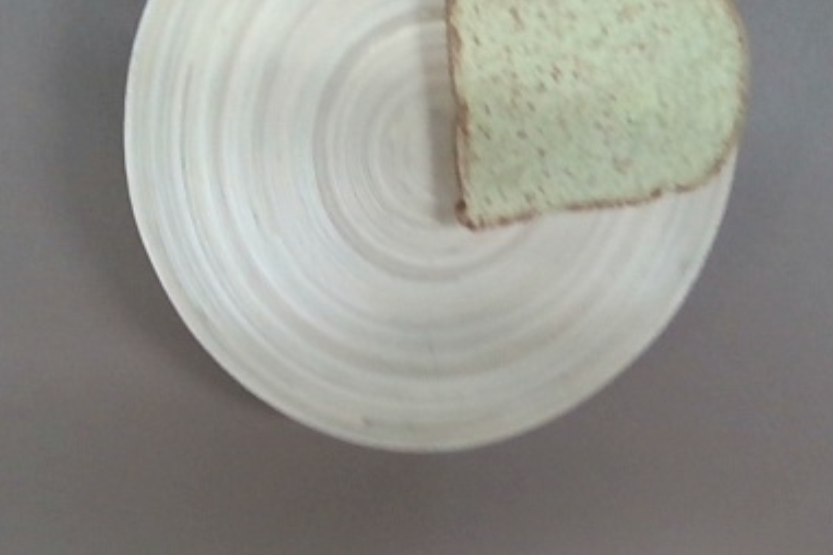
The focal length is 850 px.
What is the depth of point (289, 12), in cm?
37.8
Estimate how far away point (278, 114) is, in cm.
39.4
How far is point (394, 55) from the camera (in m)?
0.41
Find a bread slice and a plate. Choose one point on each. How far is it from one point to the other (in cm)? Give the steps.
Bread slice: at (602, 84), depth ≈ 41.1 cm
Plate: at (291, 101), depth ≈ 39.6 cm
Difference in the image plane ≈ 14.9 cm
Depth difference = 41.1 − 39.6 = 1.5 cm
Distance = √(difference in the image plane² + depth difference²) = √(14.9² + 1.5²) = 15.0 cm
